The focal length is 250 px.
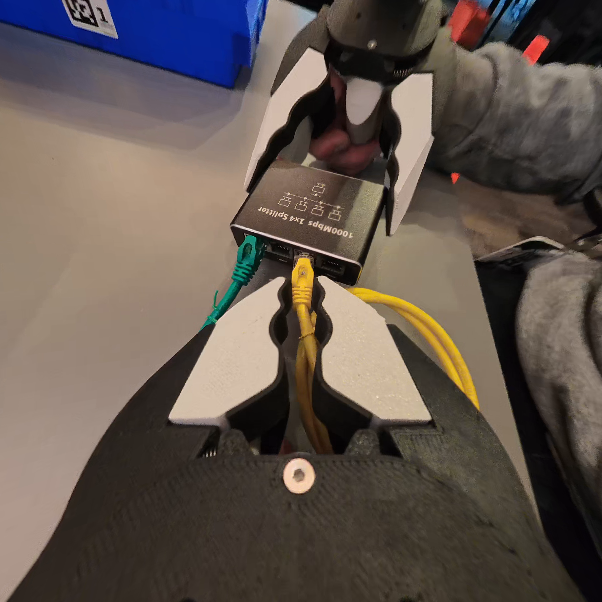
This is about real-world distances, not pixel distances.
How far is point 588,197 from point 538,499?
30.7 centimetres

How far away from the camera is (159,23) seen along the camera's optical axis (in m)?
0.239

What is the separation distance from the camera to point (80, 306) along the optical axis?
0.151 metres

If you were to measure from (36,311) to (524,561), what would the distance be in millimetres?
218

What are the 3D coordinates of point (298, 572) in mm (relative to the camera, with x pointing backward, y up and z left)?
(-38, -41, 0)

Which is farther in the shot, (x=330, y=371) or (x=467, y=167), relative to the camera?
(x=467, y=167)

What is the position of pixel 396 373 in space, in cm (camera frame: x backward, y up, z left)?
(-7.5, -2.2, -2.8)

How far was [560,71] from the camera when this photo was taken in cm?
23.5

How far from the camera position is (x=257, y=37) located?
0.979 ft

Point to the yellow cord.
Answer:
(303,277)

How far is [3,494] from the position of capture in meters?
0.111

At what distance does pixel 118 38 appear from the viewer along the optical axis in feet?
0.822

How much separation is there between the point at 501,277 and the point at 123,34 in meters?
0.474

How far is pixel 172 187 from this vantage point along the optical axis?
207 mm

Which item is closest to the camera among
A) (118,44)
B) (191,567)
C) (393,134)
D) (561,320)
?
(191,567)

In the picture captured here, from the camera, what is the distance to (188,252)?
0.606 ft

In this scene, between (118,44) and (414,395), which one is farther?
(118,44)

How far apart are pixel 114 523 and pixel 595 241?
0.411 meters
